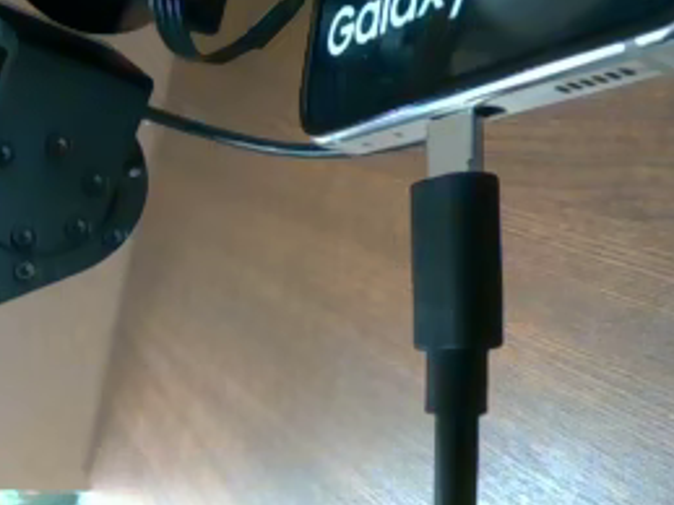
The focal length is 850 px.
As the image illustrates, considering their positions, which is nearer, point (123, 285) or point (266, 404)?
point (266, 404)

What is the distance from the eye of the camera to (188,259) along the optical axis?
75.8 centimetres

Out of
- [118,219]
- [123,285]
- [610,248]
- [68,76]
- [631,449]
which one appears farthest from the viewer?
[123,285]

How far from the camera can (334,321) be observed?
511mm

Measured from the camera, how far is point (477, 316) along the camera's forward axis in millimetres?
93

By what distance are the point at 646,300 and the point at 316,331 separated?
262 mm

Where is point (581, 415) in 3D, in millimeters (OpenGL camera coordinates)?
(96, -64, -321)

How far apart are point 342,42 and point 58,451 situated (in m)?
0.894

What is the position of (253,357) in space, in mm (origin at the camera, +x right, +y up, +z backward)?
(-56, -73, -606)

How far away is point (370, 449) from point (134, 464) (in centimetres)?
40.8

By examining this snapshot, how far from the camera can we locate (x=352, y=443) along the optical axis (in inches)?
18.50

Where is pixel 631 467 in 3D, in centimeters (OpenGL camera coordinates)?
(10.7, -7.8, -29.5)

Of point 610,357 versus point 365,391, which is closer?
point 610,357

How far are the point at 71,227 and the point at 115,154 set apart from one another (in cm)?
2.4

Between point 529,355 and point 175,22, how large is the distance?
19.8 cm

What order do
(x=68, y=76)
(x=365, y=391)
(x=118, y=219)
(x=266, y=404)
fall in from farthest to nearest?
(x=266, y=404)
(x=365, y=391)
(x=118, y=219)
(x=68, y=76)

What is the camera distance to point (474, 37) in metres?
0.087

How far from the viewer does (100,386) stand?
93.2 cm

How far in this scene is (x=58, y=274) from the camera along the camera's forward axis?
0.830ft

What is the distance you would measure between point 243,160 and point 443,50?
1.971 feet

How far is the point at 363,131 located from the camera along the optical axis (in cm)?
10.3

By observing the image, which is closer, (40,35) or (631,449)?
(40,35)

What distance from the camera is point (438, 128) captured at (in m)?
0.097
